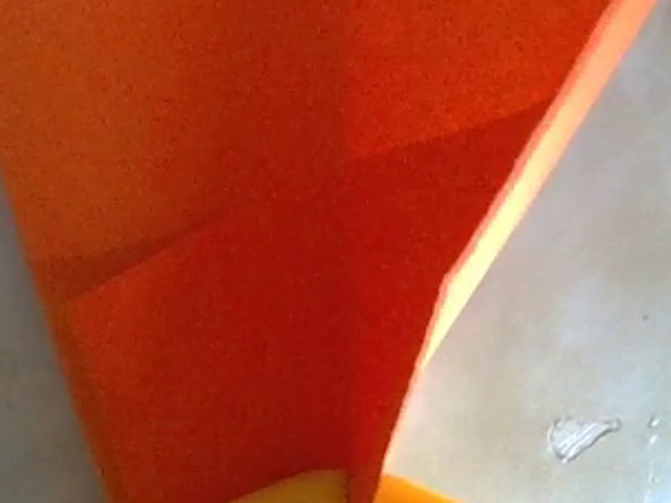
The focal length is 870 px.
the paper at [270, 40] range from camera (centimeters): 8
the spot at pixel [632, 314] camera range (centimeters): 12
the spot at pixel [82, 1] → the paper at [270, 40] length (centimeters): 2
distance camera to the spot at pixel [153, 243] (centimeters): 8
the spot at pixel [115, 263] distance from lens (centimeters): 8
real distance the spot at pixel [188, 276] to the spot at pixel [148, 486] (centimeters): 2
the spot at pixel [148, 486] depth (from camera) (centimeters): 8
